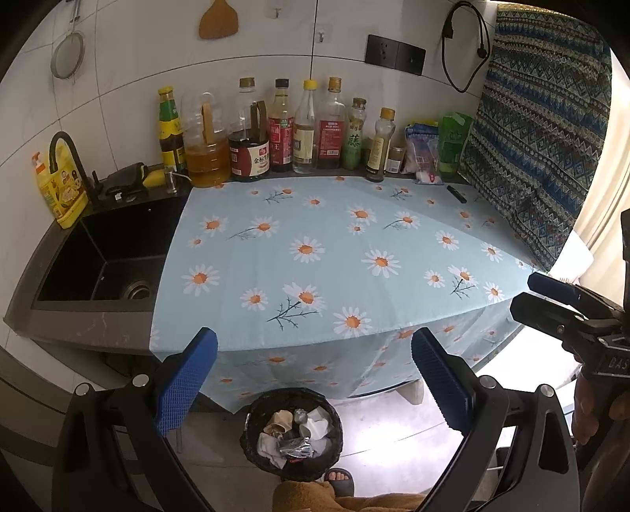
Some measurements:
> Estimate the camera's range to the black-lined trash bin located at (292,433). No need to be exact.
Around 54 cm.
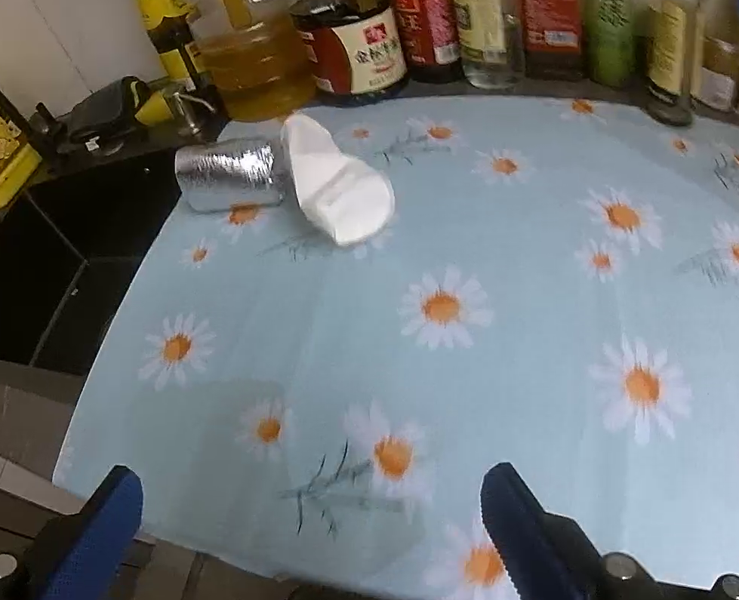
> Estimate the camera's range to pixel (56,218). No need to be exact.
Around 64 cm.
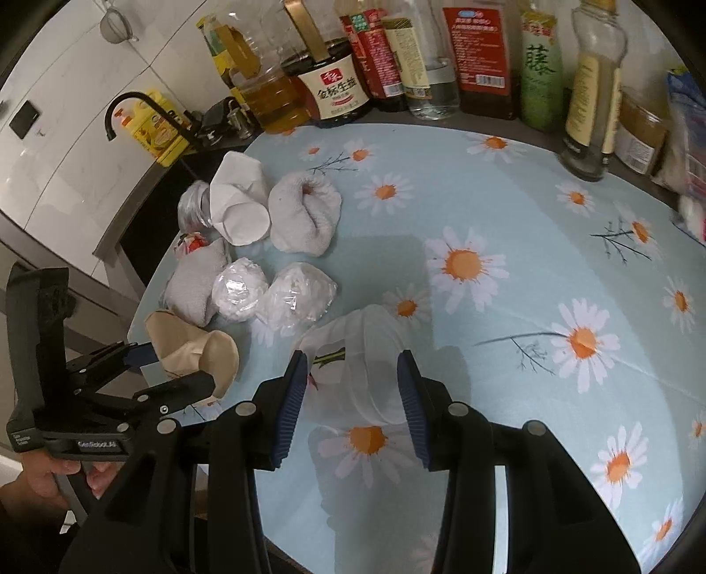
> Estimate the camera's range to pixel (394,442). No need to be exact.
Around 15 cm.
